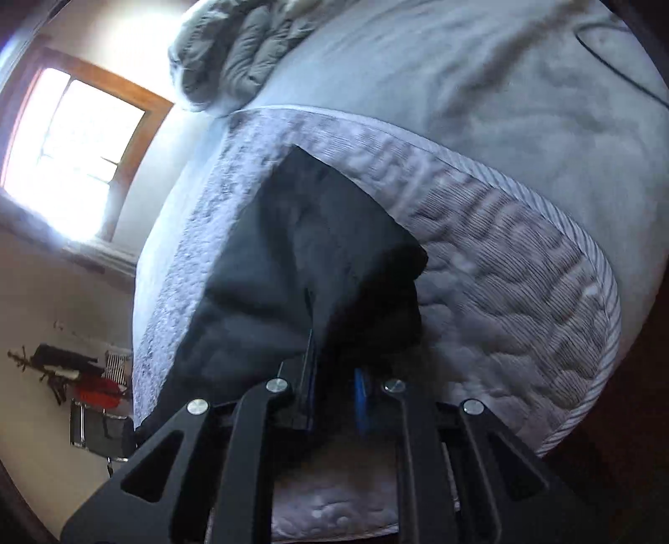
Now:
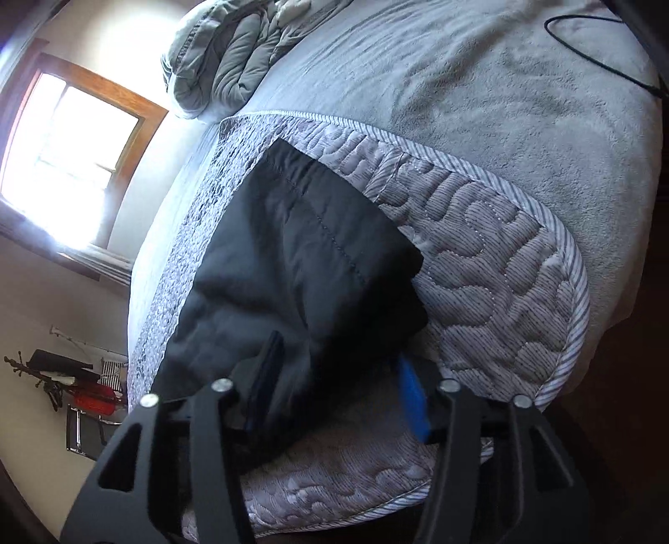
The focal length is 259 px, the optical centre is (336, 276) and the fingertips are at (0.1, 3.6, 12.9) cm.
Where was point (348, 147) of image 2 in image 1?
[380, 150]
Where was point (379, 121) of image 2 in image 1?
[412, 124]
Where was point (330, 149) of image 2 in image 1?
[360, 152]
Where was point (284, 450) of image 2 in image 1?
[302, 466]
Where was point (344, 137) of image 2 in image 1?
[374, 139]
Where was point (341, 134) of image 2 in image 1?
[371, 136]
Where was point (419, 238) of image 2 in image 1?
[462, 258]
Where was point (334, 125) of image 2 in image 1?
[361, 125]
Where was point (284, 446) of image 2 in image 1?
[302, 460]
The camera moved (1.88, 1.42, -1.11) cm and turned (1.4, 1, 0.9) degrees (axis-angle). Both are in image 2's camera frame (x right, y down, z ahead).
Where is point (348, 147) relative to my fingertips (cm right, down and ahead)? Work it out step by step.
Same point in image 1: (380, 150)
Lens distortion: too large to triangulate
Depth by eye: about 19.7 cm
Right of the camera: about 1.0 cm
Down from the camera: about -10.8 cm
Offset = (right, down, depth) - fingertips = (1.0, -10.8, 19.7) - (0.1, 3.6, 12.9) = (0.9, -14.4, 6.8) cm
Between the fingers? no
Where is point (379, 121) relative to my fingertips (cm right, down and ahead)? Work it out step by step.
Same point in image 1: (412, 124)
Lens distortion: too large to triangulate
Depth by eye: about 18.8 cm
Right of the camera: about 3.6 cm
Down from the camera: about -13.1 cm
Offset = (right, down, depth) - fingertips = (3.6, -13.1, 18.8) - (0.1, 3.6, 12.9) = (3.5, -16.7, 5.9) cm
Between the fingers? no
